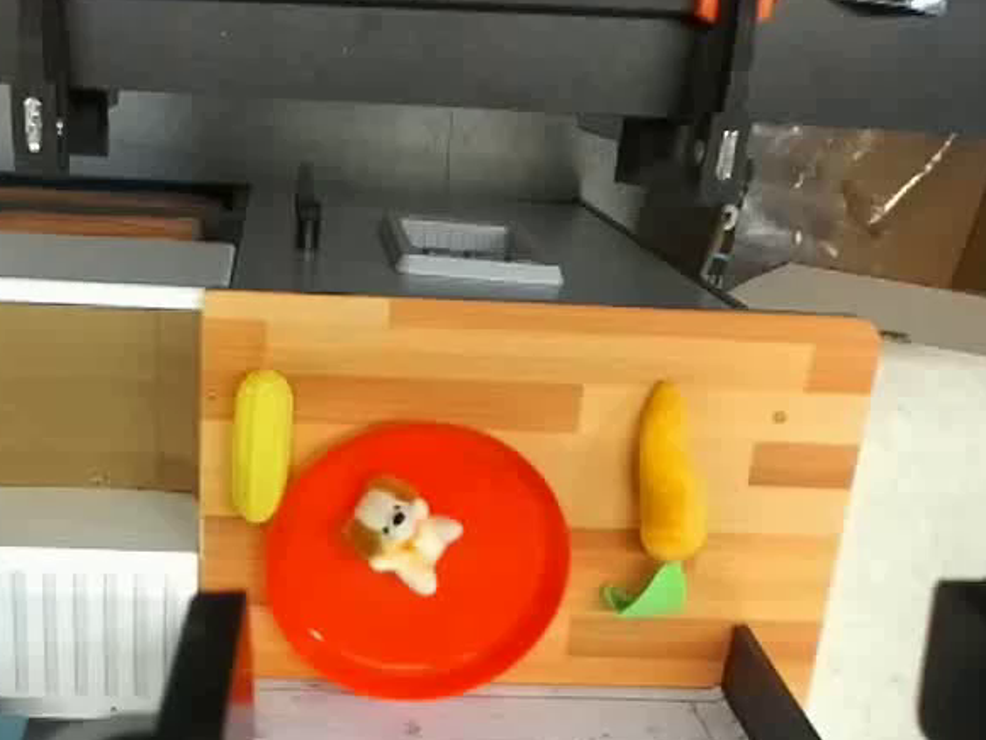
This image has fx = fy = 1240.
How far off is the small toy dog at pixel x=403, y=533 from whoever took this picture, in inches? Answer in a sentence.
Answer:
The small toy dog at pixel x=403, y=533 has a depth from the camera of 27.1 in.
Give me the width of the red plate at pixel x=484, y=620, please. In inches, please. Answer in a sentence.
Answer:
The red plate at pixel x=484, y=620 measures 6.9 in across.
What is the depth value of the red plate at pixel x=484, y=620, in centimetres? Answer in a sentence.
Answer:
The distance between the lens and the red plate at pixel x=484, y=620 is 73.5 cm.
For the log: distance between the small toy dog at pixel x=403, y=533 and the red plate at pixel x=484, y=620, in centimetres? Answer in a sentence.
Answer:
The small toy dog at pixel x=403, y=533 and the red plate at pixel x=484, y=620 are 8.6 cm apart.
